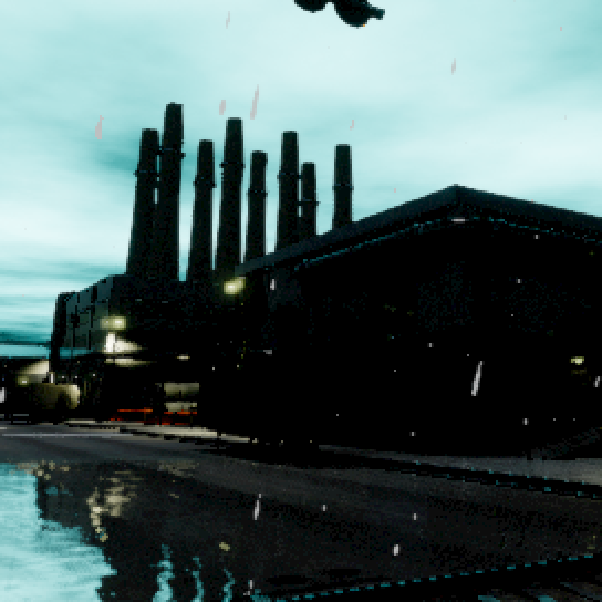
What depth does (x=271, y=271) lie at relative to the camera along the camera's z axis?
44.9 m

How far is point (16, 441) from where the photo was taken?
40687 millimetres

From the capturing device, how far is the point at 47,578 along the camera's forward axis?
31.5 feet

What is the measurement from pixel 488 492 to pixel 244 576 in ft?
34.1

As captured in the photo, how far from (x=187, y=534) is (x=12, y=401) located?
198 ft

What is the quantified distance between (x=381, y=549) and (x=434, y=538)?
1.33 metres

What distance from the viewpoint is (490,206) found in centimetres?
2920

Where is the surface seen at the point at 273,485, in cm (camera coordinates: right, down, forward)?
(-66, 483, 1980)

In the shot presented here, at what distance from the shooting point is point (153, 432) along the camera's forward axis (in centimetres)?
4666

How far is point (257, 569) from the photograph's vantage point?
10.0 m

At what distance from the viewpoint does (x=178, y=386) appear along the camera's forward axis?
6654 centimetres

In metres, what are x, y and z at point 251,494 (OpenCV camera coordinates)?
(-1.13, 4.57, 17.93)

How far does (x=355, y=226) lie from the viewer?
3474 cm

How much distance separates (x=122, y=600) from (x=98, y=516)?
6367 mm

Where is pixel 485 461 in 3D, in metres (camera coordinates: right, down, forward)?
(6.44, 5.38, 24.71)

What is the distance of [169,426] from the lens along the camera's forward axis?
59.6 metres

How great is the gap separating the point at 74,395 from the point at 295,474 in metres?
59.9

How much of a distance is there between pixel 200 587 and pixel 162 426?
52.0m
